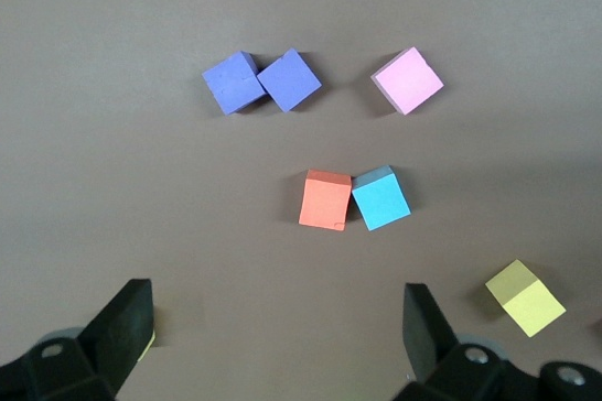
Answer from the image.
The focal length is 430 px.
Cropping away the lower part of the picture bit by bit, which of the blue block @ (376,191) or the pink block @ (406,78) is the last to remain?

the pink block

Measuring in pixels up from the bottom edge of the photo, is the blue block @ (376,191) at a greater height than the pink block @ (406,78)?

no

